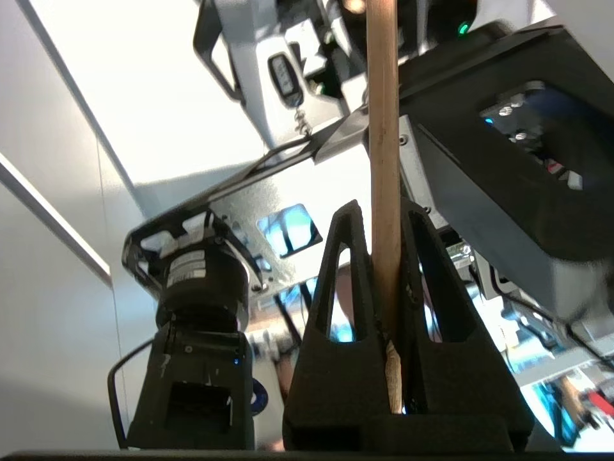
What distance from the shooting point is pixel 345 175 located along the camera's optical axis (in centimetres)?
40.4

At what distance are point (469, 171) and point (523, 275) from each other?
0.081m

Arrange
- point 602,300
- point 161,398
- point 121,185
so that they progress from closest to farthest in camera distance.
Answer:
1. point 602,300
2. point 161,398
3. point 121,185

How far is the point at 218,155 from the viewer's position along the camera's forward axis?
117.6 centimetres

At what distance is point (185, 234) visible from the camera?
0.436 meters

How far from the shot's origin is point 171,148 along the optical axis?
1114 mm

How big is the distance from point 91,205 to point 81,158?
0.101 m

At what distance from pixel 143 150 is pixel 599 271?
1.071 meters

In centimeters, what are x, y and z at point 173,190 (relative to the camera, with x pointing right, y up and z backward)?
(-37.9, 11.3, -122.0)

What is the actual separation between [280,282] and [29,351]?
0.252 m

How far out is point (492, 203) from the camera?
265 mm

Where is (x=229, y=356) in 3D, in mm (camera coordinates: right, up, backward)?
(-67, -110, -369)

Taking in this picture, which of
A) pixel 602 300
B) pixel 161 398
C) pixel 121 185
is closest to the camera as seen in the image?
pixel 602 300

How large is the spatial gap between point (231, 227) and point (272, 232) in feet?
0.138

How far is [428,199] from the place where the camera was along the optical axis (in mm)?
418

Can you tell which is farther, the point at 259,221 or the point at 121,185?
the point at 121,185

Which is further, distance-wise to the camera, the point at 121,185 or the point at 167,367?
the point at 121,185

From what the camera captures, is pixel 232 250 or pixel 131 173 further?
pixel 131 173

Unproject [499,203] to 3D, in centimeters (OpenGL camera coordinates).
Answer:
(12.3, 1.7, -25.7)

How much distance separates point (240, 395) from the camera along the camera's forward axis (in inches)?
13.96

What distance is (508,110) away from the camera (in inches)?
14.59

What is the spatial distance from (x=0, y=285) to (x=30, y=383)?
9.5 centimetres

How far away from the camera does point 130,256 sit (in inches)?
17.72
